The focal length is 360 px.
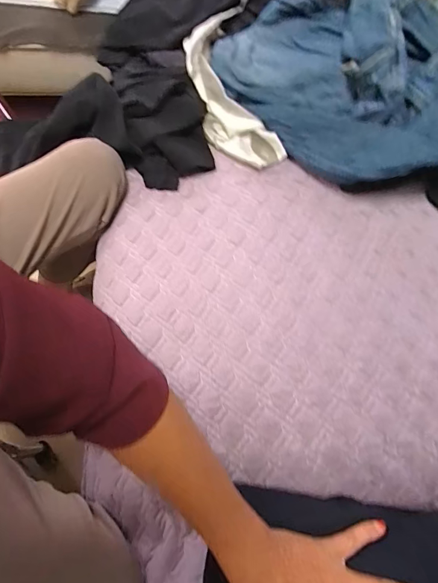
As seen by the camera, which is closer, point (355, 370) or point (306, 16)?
point (355, 370)

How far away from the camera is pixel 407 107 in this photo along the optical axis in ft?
1.626

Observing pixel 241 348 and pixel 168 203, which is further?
pixel 168 203

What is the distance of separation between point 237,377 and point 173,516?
177 millimetres

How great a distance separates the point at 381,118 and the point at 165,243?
0.323 meters

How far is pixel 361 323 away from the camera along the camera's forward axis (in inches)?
19.62

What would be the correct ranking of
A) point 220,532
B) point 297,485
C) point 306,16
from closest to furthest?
point 220,532, point 297,485, point 306,16

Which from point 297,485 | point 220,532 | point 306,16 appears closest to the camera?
point 220,532

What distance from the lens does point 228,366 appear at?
0.468 metres

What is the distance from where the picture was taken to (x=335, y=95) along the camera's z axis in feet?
1.727

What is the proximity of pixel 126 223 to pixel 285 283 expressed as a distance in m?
0.253

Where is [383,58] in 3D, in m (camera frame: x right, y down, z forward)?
(0.199, -0.291, 0.471)

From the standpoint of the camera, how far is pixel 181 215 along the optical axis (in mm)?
543

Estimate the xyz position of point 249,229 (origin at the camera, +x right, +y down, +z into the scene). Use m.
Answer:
(0.039, -0.091, 0.530)

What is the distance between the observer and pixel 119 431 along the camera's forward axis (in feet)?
0.921

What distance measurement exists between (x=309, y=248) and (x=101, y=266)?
310 millimetres

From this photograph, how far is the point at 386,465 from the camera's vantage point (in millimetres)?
449

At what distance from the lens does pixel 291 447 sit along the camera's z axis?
44.2cm

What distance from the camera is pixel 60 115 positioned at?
1.749 ft

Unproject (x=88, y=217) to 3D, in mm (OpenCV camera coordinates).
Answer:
(-199, -113, 524)

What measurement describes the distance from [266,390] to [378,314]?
178 mm

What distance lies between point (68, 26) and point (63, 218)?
0.486 meters

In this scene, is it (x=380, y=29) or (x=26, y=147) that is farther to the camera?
(x=26, y=147)
